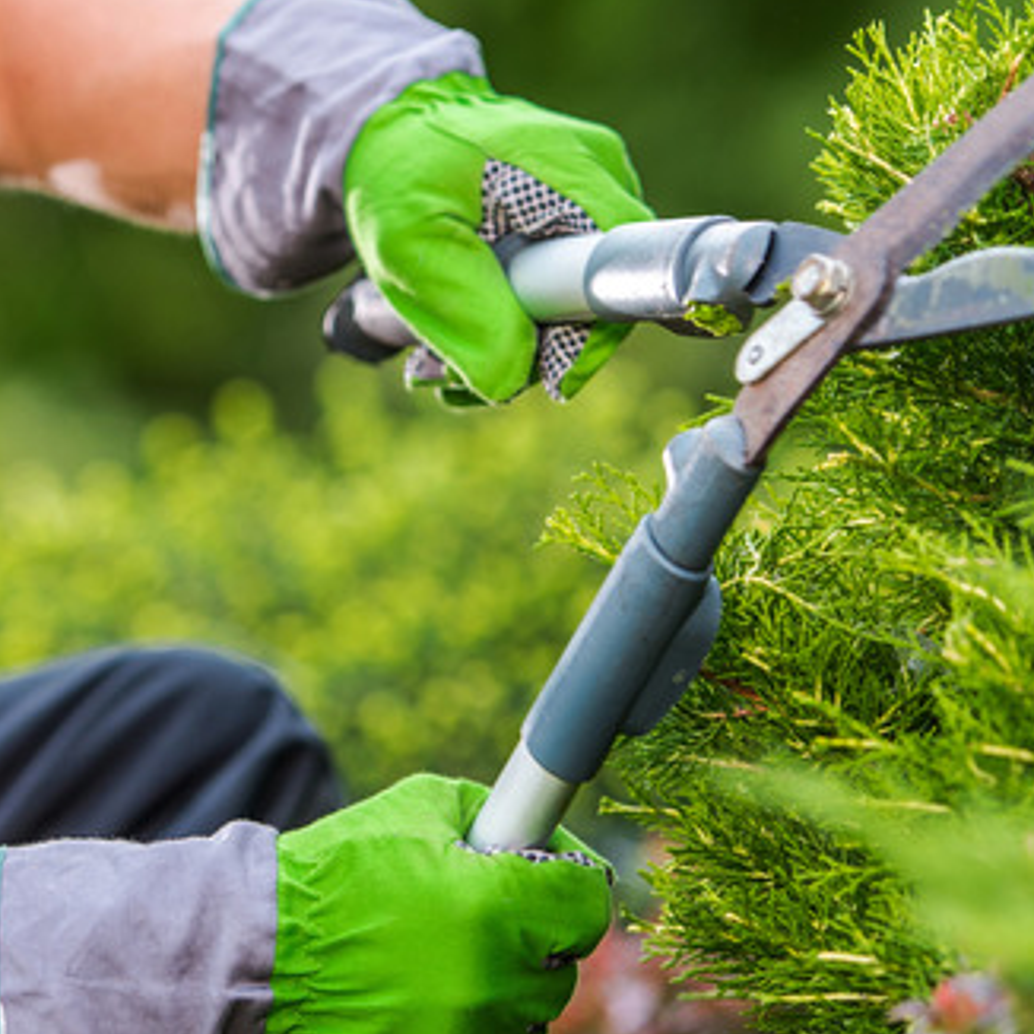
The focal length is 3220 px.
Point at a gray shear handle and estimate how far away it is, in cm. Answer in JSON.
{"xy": [610, 280], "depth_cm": 112.6}
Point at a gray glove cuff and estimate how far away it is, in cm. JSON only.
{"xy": [118, 988], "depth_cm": 104.2}
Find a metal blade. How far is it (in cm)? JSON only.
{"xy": [972, 176], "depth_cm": 97.2}
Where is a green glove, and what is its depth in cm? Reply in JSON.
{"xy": [277, 975], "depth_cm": 106.0}
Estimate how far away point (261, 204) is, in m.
1.352
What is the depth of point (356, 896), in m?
1.050
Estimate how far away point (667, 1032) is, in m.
1.623
